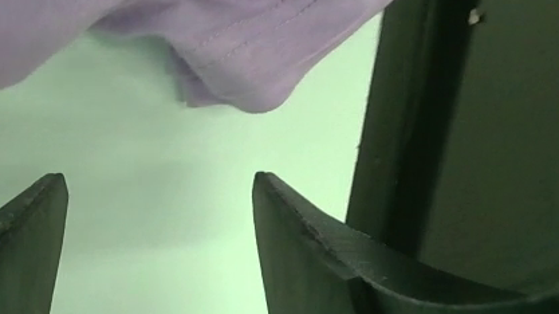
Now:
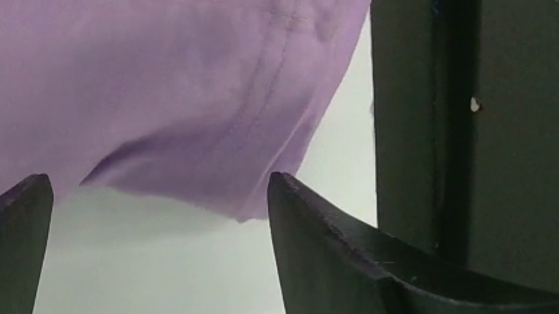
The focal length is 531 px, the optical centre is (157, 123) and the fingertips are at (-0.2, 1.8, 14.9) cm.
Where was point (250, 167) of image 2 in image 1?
[260, 64]
